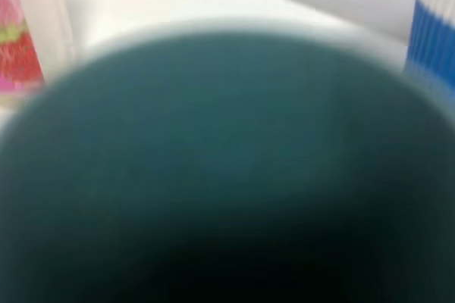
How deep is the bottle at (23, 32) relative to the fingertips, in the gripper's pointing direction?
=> Roughly 12.5 centimeters
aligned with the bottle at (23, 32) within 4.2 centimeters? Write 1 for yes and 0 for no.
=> 0
